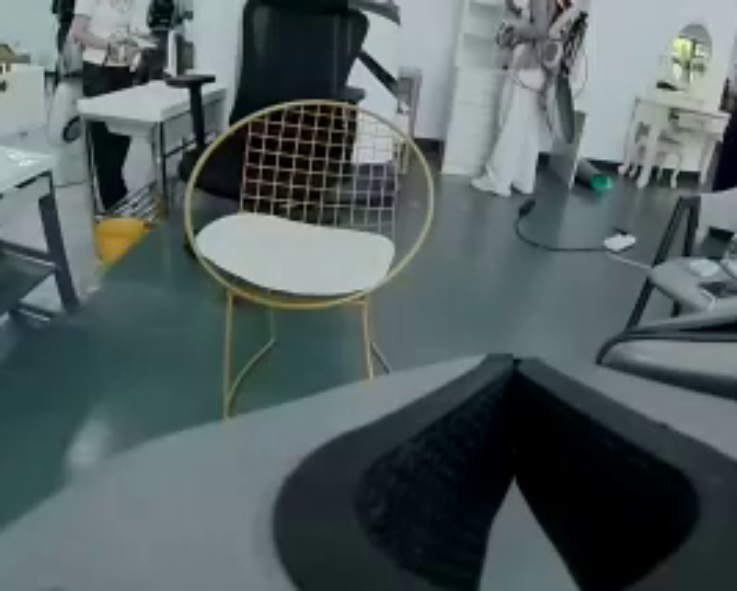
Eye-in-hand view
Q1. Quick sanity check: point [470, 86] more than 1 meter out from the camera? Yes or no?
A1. Yes

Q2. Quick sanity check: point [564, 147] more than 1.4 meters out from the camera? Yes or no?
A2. Yes

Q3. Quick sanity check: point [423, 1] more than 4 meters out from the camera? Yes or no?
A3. No

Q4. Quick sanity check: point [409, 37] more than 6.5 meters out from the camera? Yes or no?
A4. No

